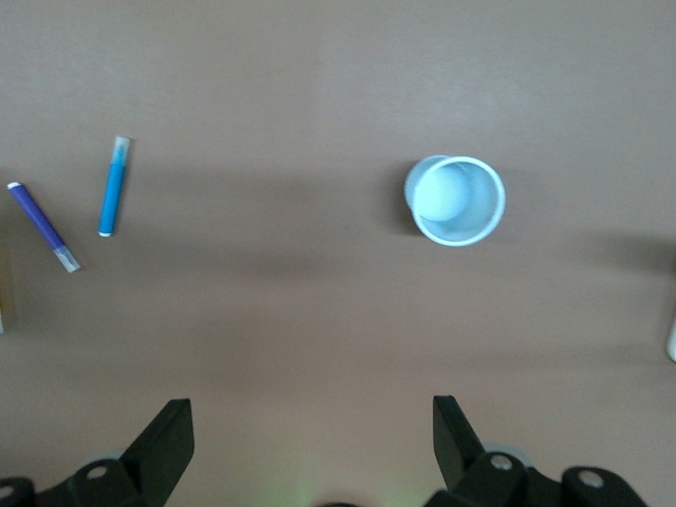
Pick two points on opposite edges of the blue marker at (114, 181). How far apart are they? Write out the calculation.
Real size ≈ 12.9 cm
Edge pixels: (104, 236), (123, 138)
Size in pixels = √((123 - 104)² + (236 - 138)²) = 100 px
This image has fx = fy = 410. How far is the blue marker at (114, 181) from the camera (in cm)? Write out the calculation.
Depth = focal length × real size / size in pixels = 410 × 12.9 / 100 = 52.9 cm
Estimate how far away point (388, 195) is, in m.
0.503
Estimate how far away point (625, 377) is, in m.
0.549
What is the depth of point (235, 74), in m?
0.474
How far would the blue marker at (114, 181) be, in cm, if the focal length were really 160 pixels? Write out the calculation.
Depth = focal length × real size / size in pixels = 160 × 12.9 / 100 = 20.6 cm
